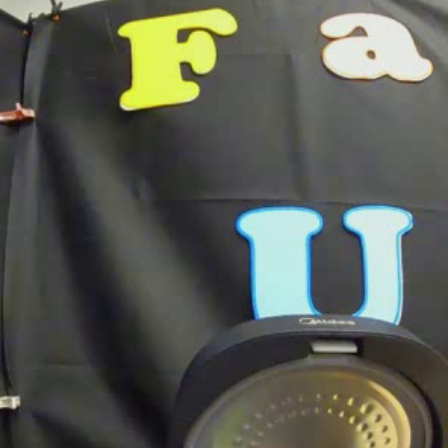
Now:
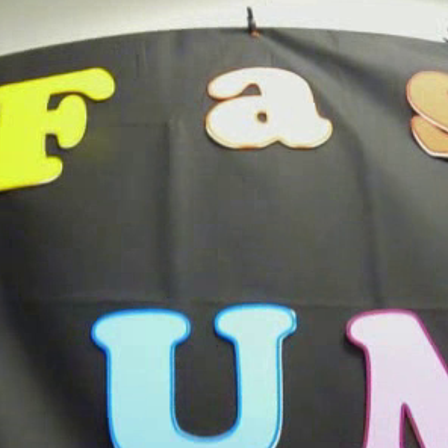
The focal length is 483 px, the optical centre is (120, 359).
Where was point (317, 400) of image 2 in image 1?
[430, 289]
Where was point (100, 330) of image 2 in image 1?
[244, 223]
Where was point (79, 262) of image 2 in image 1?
[222, 167]
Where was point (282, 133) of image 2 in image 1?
[389, 68]
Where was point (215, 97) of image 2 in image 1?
[328, 36]
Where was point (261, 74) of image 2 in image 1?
[365, 19]
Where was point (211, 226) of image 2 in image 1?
[336, 140]
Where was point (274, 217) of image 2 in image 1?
[389, 135]
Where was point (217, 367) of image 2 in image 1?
[346, 256]
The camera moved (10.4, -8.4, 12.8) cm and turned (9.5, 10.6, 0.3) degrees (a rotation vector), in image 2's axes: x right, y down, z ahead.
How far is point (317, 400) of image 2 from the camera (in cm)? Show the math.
Same point in image 1: (430, 289)
Lens distortion: too large to triangulate
Depth by eye ≈ 71.5 cm
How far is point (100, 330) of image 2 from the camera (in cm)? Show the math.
Same point in image 1: (244, 223)
Lens distortion: too large to triangulate
Depth by eye ≈ 80.9 cm
